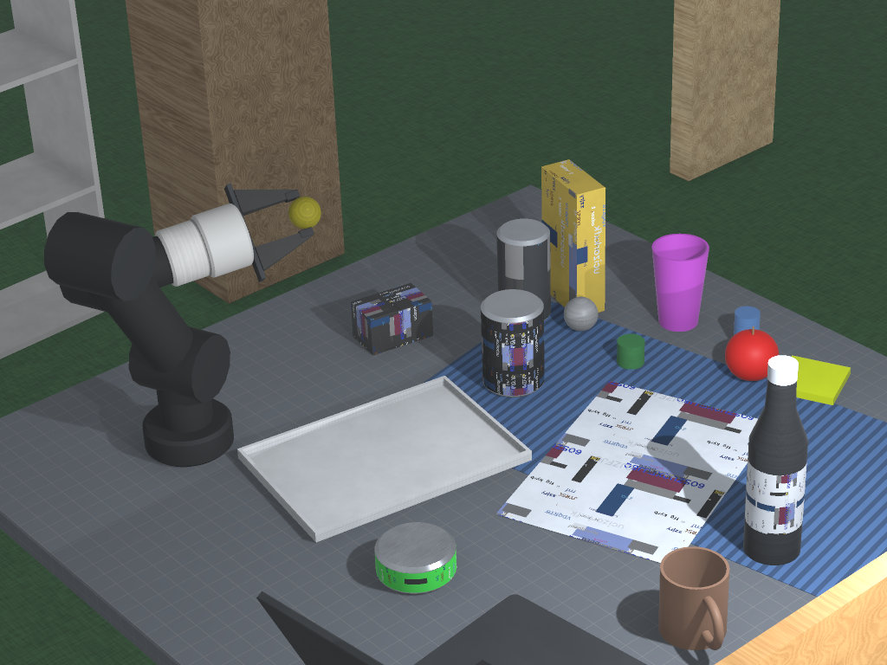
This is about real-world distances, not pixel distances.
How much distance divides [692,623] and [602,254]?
0.658m

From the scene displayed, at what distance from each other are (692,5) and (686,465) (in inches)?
83.82

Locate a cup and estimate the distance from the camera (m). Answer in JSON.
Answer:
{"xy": [679, 279], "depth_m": 2.480}

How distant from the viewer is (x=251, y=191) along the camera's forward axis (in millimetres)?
2458

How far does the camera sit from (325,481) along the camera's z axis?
227.5 centimetres

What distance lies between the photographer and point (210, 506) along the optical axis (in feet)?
7.382

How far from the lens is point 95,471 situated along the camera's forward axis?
2315 mm

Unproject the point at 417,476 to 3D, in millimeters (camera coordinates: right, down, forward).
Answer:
(-30, 161, 2277)

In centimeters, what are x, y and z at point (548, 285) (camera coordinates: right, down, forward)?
(13.1, -5.9, 253.8)

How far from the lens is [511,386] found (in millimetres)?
2401

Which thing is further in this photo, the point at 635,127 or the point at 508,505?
the point at 635,127

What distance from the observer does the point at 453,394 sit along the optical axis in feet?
7.934

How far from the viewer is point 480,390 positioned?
2.430 metres

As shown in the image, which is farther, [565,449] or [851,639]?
[565,449]

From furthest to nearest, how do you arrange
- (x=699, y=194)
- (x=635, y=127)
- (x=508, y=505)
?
(x=635, y=127) → (x=699, y=194) → (x=508, y=505)

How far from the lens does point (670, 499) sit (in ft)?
7.314

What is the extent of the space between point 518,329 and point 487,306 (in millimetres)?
50

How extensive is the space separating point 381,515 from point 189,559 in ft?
0.701
